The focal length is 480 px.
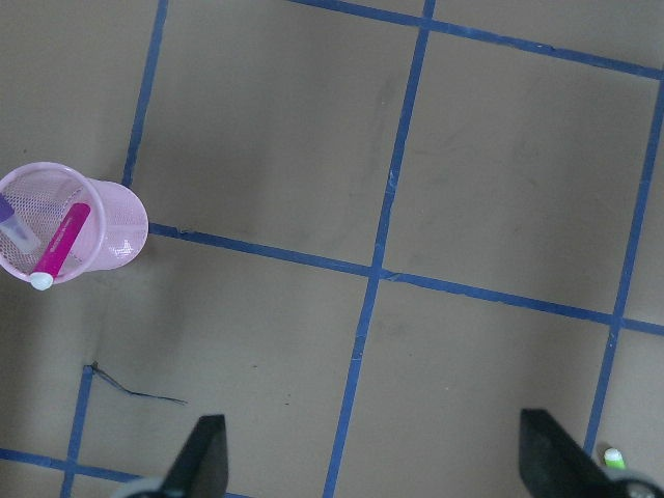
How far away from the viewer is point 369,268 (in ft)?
1.497

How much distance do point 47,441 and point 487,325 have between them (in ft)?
1.417

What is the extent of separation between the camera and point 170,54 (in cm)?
44.8

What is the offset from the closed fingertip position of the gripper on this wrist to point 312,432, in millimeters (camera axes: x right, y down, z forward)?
(-32, 116, 299)

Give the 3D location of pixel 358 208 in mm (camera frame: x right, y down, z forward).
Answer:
(24, -40, 455)

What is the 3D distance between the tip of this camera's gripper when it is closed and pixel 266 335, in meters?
0.306

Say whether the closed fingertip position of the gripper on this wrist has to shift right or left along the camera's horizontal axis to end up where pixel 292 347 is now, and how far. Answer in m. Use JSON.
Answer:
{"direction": "left", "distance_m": 0.051}

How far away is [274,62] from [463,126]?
18.7 cm

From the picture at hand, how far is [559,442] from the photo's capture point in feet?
0.401

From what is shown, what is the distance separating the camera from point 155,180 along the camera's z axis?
0.451 m

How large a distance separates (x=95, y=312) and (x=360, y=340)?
0.251 meters

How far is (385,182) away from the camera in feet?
1.490

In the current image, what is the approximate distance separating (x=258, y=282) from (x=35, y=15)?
1.061ft

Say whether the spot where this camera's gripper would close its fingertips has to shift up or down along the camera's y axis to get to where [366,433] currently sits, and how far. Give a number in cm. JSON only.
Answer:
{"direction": "down", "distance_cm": 11.7}

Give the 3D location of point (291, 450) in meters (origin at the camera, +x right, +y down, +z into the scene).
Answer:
(-0.040, 0.191, 0.459)

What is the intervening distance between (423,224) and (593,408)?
0.795ft

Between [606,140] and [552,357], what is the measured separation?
8.39 inches

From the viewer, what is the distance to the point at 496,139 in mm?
455

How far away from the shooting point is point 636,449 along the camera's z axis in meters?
0.465

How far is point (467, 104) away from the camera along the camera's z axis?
0.454 meters

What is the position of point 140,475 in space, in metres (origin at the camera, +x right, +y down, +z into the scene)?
(-0.183, 0.214, 0.457)

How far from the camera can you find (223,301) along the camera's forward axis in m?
0.454
